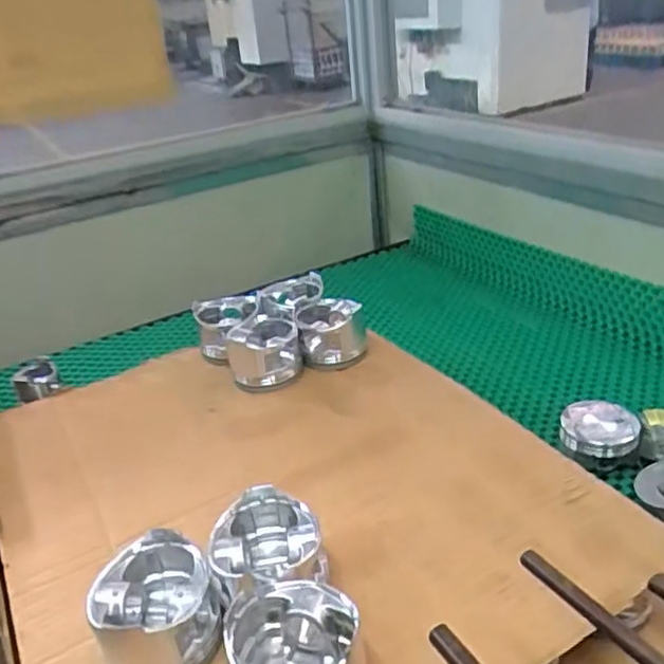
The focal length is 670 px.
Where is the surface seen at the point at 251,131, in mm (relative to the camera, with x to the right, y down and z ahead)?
(-145, -360, 1203)

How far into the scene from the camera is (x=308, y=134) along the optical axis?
51.50 inches

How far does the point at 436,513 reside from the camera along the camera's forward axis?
574 millimetres

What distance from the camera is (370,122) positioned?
4.578 feet

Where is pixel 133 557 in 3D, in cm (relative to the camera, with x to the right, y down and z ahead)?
(-14.7, 16.7, 49.5)

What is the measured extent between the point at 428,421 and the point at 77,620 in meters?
0.37

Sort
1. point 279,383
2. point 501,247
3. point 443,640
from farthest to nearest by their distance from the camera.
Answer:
point 501,247 > point 279,383 > point 443,640

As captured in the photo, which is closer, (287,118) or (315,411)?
(315,411)

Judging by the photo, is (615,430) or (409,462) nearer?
(409,462)

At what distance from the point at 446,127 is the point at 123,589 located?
96.7 centimetres

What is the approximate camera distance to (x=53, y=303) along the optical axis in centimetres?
125.9

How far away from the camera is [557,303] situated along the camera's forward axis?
3.623 feet

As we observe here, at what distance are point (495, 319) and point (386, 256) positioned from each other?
317mm

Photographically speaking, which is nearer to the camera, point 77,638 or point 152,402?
point 77,638

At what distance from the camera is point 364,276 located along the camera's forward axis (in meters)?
1.27

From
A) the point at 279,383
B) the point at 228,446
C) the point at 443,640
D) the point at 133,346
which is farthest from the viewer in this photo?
the point at 133,346

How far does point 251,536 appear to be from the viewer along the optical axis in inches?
21.33

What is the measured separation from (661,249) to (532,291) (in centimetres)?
27.0

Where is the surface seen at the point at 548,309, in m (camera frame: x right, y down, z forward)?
(0.358, -0.038, 1.107)

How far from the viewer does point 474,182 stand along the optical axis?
125.6 cm

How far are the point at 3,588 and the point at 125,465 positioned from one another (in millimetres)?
174

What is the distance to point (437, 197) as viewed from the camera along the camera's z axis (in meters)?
1.33

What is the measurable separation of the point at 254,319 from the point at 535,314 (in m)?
0.52
